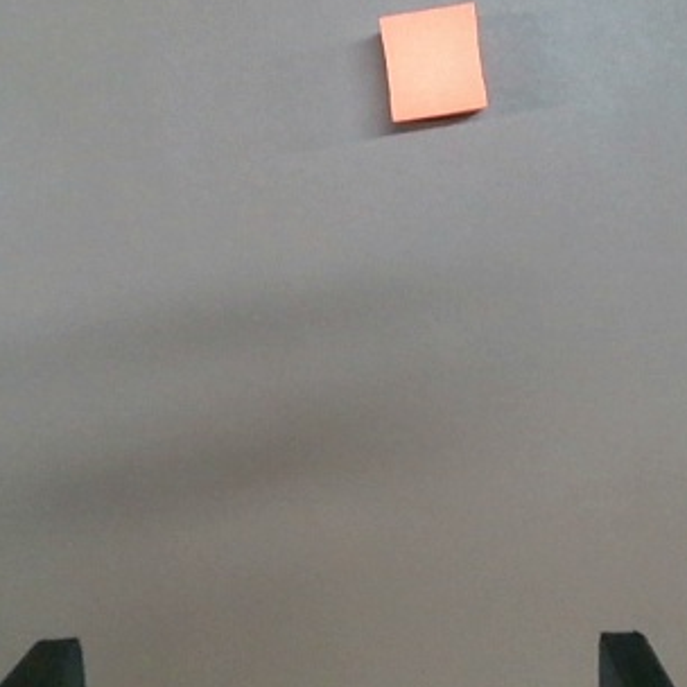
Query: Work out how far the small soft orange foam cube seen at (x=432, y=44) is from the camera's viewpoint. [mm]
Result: 543 mm
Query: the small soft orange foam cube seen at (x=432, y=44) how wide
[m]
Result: 0.058 m
